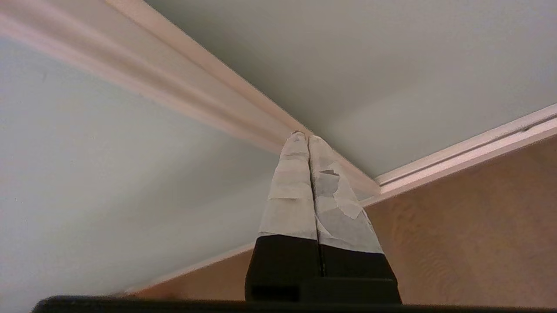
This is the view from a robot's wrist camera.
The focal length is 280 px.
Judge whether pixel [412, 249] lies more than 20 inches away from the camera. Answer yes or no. Yes
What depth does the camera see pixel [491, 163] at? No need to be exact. 0.72 meters
